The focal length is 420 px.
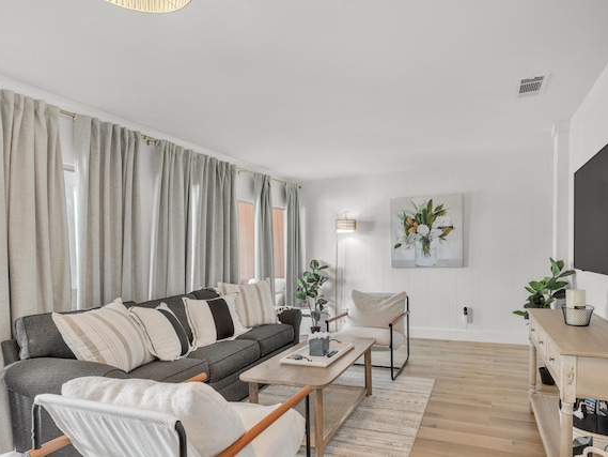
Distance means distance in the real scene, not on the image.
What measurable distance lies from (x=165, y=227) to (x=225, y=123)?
115 centimetres

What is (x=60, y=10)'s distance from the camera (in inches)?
78.7

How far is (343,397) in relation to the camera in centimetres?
358

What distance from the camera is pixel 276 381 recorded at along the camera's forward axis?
278cm

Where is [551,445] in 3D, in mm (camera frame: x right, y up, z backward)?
(1458, -1276, -2477)

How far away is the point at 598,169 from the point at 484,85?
0.95 m

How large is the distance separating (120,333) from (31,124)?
1.55 m

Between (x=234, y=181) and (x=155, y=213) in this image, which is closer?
(x=155, y=213)

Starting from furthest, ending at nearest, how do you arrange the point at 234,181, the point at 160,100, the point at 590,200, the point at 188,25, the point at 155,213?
the point at 234,181
the point at 155,213
the point at 160,100
the point at 590,200
the point at 188,25

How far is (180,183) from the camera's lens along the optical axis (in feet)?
13.8

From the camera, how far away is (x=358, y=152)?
16.6 feet

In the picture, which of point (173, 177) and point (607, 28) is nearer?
point (607, 28)

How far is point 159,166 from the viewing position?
4006 mm

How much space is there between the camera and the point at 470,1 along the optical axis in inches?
77.4

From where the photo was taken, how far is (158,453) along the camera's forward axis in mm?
1377

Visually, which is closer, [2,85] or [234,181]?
[2,85]

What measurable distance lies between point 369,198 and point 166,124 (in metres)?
3.65

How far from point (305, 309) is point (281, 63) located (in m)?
4.35

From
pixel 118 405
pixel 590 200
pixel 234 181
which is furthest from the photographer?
pixel 234 181

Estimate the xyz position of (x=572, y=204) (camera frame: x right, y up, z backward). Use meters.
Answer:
(2.39, 0.21, -3.75)

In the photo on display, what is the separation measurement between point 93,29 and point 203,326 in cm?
245

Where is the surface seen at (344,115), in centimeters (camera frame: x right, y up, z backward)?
(35, 98, -363)

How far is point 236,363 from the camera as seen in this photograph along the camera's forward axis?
11.2ft
